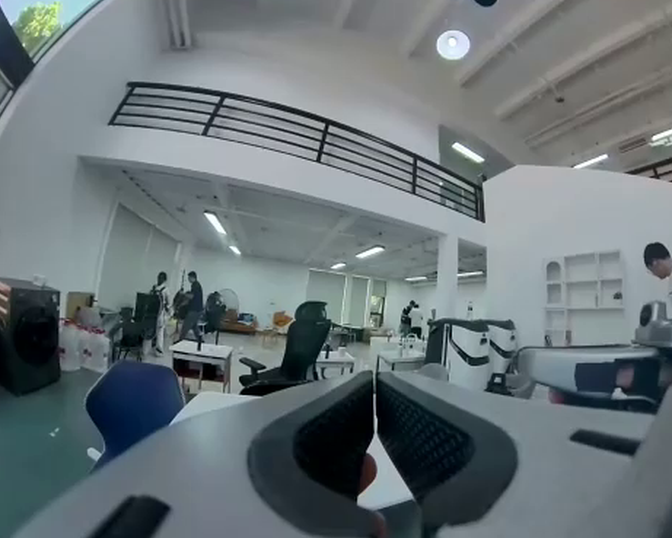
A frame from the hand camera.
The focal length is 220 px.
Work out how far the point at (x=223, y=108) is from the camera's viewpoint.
2.39 meters
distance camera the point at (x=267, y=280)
6.13 meters
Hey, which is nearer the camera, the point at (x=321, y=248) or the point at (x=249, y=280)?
The point at (x=321, y=248)
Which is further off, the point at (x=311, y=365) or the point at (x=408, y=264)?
The point at (x=408, y=264)
